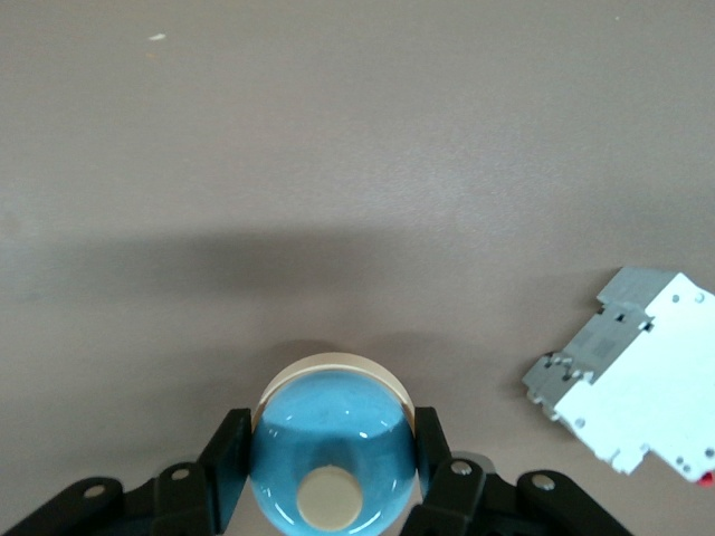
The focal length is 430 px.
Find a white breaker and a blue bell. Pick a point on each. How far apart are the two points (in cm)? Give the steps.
White breaker: pixel (631, 385), depth ≈ 16.9 cm
Blue bell: pixel (332, 465), depth ≈ 12.8 cm
Gap across the image ≈ 11.6 cm
Depth gap = 16.9 - 12.8 = 4.1 cm
Distance = sqrt(gap across the image^2 + depth gap^2) = sqrt(11.6^2 + 4.1^2) = 12.3 cm
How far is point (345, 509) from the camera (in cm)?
12.3
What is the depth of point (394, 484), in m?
0.133
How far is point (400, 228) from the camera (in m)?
0.196
